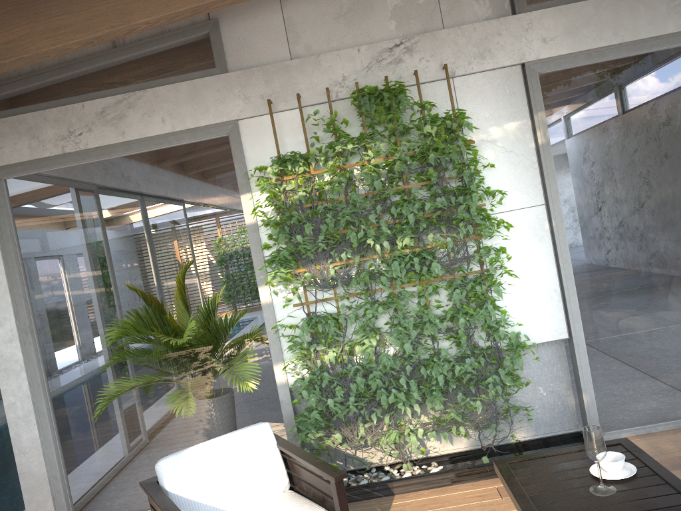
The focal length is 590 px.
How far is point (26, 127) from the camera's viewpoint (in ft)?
13.5

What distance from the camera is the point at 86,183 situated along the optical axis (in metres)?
4.18

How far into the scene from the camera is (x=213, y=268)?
13.7 ft

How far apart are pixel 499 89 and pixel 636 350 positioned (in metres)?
2.04

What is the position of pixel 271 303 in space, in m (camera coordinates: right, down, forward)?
(-0.48, 0.34, 4.12)

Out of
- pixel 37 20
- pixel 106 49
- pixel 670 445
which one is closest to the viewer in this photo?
pixel 37 20

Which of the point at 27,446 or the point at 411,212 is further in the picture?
the point at 27,446

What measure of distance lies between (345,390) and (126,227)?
1913mm

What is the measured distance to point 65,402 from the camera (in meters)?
4.24

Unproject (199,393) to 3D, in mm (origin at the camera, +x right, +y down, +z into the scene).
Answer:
(-1004, 985, 4209)

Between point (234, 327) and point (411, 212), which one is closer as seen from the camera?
point (411, 212)

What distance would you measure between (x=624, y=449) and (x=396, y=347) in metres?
1.59

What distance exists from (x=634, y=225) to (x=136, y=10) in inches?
139

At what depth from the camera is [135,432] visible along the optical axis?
13.9 feet

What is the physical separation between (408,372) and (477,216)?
114cm

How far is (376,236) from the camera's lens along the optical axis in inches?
153

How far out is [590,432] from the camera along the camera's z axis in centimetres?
258

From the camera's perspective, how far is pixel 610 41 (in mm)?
3956

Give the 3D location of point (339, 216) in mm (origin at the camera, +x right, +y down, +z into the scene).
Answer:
(-7, -255, 3871)

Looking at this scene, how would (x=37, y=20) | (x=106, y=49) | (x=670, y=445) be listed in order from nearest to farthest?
1. (x=37, y=20)
2. (x=670, y=445)
3. (x=106, y=49)

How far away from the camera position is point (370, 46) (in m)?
4.01

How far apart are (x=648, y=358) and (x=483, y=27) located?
2535 mm
